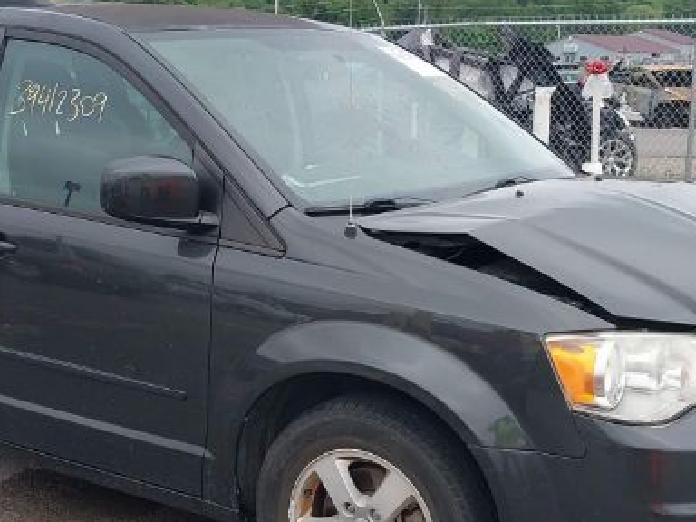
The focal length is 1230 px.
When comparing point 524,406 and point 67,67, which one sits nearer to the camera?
point 524,406

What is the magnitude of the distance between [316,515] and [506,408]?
2.35 ft

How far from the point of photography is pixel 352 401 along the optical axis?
3362 millimetres

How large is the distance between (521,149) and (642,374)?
1681 millimetres

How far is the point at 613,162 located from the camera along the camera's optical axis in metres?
14.8

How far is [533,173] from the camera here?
4.37 metres

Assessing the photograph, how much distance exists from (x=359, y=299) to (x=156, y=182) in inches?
26.6

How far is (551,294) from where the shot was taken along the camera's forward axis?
10.4 ft

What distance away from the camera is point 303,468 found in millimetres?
3430

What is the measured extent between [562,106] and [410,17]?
2576 mm

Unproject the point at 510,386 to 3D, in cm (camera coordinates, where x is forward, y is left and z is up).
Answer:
(309, -40, -31)

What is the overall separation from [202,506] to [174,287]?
0.69 meters

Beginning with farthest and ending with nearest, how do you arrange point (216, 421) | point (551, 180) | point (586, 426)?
point (551, 180) > point (216, 421) > point (586, 426)

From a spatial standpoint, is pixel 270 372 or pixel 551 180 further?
pixel 551 180

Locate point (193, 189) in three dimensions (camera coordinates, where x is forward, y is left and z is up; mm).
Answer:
(3520, 443, 204)

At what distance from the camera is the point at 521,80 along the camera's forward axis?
15143 mm

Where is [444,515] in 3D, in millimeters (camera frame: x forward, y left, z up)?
(3178, -251, -659)

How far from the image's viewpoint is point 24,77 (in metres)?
4.15

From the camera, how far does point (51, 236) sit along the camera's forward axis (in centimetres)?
392

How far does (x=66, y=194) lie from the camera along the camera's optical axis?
396cm

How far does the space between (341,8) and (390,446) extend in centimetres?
1113

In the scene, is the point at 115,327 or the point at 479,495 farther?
the point at 115,327

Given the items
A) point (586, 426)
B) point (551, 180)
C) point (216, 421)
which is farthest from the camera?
point (551, 180)
